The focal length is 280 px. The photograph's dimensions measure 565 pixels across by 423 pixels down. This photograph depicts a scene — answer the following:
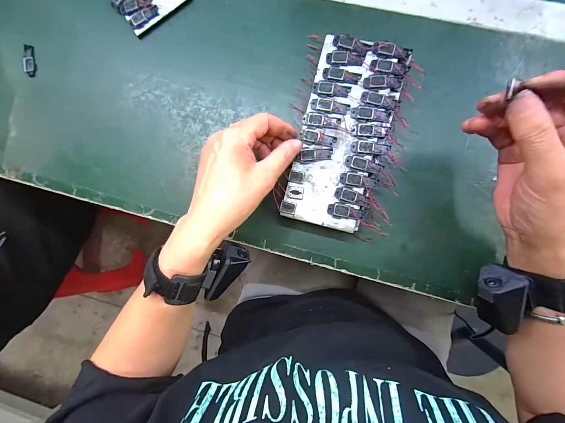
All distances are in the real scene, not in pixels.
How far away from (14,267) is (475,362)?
92.1cm

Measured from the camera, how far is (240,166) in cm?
24.0

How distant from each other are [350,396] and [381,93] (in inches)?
11.38

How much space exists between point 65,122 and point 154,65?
0.14m

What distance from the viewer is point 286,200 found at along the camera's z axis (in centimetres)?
30.2

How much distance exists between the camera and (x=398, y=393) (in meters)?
0.24

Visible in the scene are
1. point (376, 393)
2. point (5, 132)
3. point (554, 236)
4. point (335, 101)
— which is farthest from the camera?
point (5, 132)

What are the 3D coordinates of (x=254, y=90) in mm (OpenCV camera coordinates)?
(-34, -144, 331)

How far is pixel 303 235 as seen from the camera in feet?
1.06

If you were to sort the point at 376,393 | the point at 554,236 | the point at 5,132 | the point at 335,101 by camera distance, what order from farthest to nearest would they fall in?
1. the point at 5,132
2. the point at 335,101
3. the point at 376,393
4. the point at 554,236

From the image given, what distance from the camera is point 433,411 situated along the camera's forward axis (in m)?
0.23

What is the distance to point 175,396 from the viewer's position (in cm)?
23.9

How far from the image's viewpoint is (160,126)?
340 millimetres

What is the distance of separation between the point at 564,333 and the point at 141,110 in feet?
1.59

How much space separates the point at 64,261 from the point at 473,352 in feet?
2.92

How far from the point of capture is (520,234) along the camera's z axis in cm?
22.9

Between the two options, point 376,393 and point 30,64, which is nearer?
point 376,393

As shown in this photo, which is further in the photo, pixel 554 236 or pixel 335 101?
pixel 335 101

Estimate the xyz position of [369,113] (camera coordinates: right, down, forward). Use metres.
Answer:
(0.091, -0.103, 0.292)

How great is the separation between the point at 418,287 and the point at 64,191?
0.44m

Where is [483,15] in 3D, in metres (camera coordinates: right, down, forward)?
(0.221, -0.216, 0.306)

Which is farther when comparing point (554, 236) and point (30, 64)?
point (30, 64)

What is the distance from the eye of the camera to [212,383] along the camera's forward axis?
0.26 m
